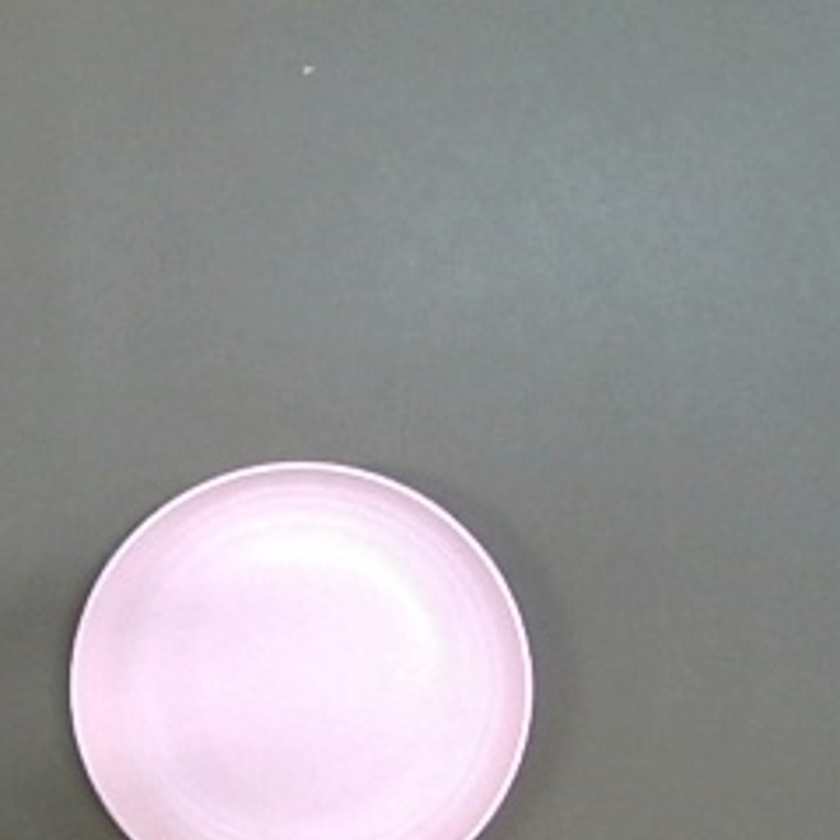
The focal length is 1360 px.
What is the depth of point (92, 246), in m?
0.573
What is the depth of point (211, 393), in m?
0.581
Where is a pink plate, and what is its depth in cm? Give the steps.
Position in the image: (299, 673)
Edge pixels: (71, 687), (530, 687)
Size in pixels = 530 - 71 = 459 px
Actual size ≈ 19.6 cm
Depth = focal length * actual size / size in pixels = 1360 * 19.6 / 459 = 58.1 cm
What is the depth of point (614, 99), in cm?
56.3
